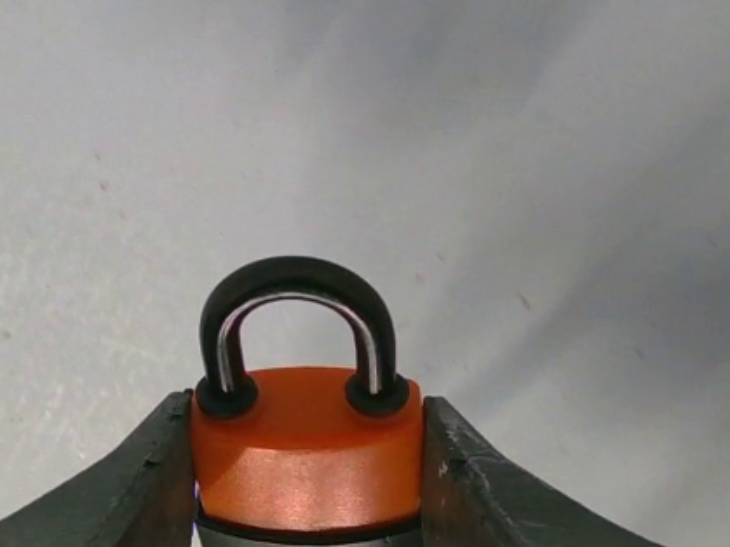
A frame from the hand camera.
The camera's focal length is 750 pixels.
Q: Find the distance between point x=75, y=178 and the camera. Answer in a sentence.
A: The estimated depth of point x=75, y=178 from the camera is 172 millimetres.
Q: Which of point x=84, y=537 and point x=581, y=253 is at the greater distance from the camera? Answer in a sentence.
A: As for point x=84, y=537 and point x=581, y=253, the farther away is point x=581, y=253.
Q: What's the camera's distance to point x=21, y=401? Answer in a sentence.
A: The distance from the camera to point x=21, y=401 is 212 millimetres.
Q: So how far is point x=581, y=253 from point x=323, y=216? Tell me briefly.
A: Straight-line distance, point x=581, y=253 to point x=323, y=216: 77 millimetres.
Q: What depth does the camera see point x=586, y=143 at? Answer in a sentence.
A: Point x=586, y=143 appears at a camera distance of 195 millimetres.
